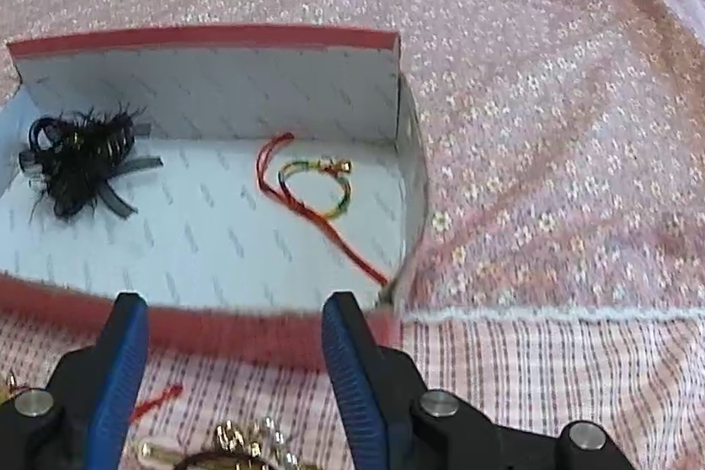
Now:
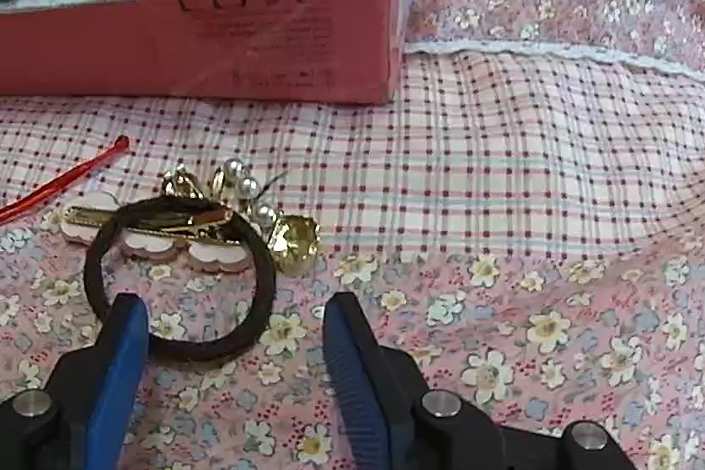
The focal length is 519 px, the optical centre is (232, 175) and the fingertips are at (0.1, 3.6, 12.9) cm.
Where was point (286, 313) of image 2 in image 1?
out of view
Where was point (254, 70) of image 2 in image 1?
[286, 354]
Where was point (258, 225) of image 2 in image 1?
[284, 469]
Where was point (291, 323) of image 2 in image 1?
out of view
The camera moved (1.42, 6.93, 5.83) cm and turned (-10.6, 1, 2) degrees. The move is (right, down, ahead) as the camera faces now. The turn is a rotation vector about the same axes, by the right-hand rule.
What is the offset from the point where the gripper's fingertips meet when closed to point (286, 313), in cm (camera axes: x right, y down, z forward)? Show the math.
Same point in image 1: out of view, so can't triangulate
Depth by eye ≈ 13.1 cm
Right of the camera = (x - centre x) · depth / focal length = (286 - 232) · 13.1 / 519 = 1.4 cm
Down from the camera = (y - centre y) · depth / focal length = (313 - 175) · 13.1 / 519 = 3.5 cm
From the fingertips = (right, down, depth) - fingertips = (1.4, 3.5, 13.1) - (0.1, 3.6, 12.9) = (1.3, -0.1, 0.2) cm
Between the fingers? yes
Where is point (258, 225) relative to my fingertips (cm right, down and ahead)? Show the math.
Same point in image 1: (284, 469)
Lens distortion: too large to triangulate
Depth by eye ≈ 15.1 cm
Right of the camera = (x - centre x) · depth / focal length = (258 - 232) · 15.1 / 519 = 0.8 cm
Down from the camera = (y - centre y) · depth / focal length = (225 - 175) · 15.1 / 519 = 1.5 cm
From the fingertips = (right, down, depth) - fingertips = (0.8, 1.5, 15.1) - (0.1, 3.6, 12.9) = (0.7, -2.1, 2.2) cm
Between the fingers? no
